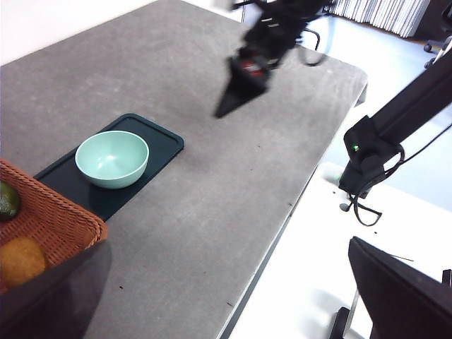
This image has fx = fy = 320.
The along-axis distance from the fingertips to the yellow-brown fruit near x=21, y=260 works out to 24 cm.
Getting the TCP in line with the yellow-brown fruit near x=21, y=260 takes 27 cm left and 18 cm down.
